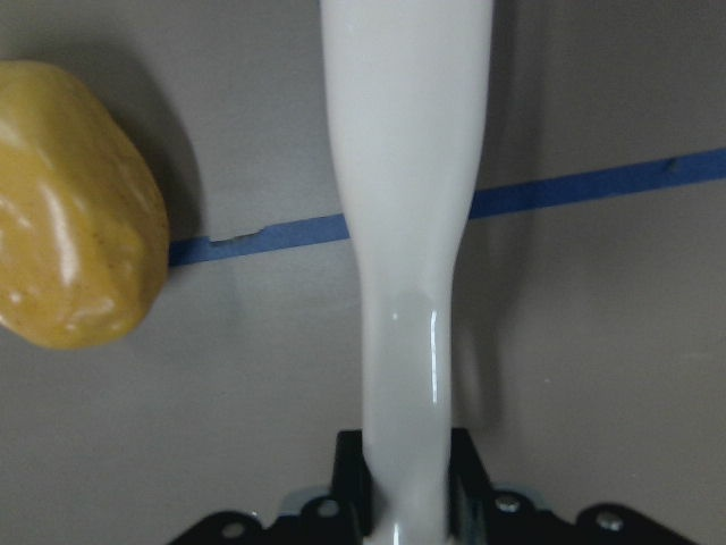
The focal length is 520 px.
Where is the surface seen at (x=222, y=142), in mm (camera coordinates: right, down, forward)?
(-51, -44, 181)

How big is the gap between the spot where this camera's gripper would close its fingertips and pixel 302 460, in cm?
8.7

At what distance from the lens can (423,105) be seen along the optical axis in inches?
4.80

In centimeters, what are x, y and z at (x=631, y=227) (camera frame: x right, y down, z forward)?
(9.0, -1.4, 18.1)

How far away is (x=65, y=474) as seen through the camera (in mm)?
249

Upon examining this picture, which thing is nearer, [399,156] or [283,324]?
[399,156]

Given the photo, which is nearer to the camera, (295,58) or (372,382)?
(372,382)

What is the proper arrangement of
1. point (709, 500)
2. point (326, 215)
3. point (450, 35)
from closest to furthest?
point (450, 35), point (326, 215), point (709, 500)

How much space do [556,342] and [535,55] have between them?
10.4 centimetres

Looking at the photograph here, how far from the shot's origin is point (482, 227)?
185mm

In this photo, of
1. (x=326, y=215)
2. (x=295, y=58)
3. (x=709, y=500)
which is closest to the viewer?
(x=295, y=58)

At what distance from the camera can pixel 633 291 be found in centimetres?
19.0

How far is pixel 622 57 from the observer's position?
16.1 centimetres

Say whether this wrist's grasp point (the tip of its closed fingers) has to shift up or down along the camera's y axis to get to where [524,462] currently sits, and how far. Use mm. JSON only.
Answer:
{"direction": "down", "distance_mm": 22}

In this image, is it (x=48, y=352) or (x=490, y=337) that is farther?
(x=48, y=352)

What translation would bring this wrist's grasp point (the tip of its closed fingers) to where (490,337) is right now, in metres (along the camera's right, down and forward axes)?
(0.036, -0.034, 0.042)

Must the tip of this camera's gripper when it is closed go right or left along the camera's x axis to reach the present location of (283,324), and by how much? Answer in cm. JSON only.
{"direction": "left", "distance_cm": 4.5}

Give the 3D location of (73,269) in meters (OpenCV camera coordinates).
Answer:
(-0.088, 0.000, 0.156)

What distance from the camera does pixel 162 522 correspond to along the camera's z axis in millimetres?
255

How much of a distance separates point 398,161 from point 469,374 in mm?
113

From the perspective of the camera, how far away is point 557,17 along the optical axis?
157mm

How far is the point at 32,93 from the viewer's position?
0.136m

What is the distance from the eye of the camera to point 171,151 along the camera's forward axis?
185 mm

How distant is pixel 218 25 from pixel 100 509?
0.756 ft

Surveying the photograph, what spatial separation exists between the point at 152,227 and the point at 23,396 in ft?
0.411

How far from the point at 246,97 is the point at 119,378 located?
133 mm

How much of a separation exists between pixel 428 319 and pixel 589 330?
9.5 cm
